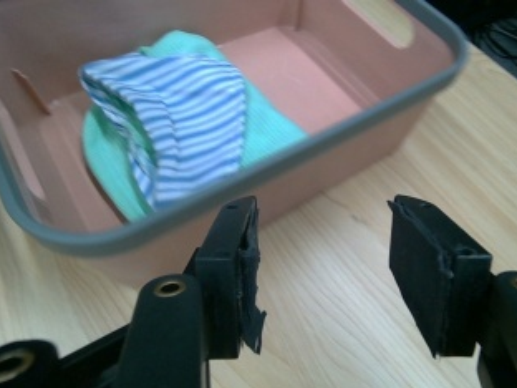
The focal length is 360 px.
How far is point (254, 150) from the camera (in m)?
0.250
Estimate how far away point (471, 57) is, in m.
0.374
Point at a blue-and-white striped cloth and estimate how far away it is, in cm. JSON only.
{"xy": [169, 98], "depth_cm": 25.6}
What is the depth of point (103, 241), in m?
0.142
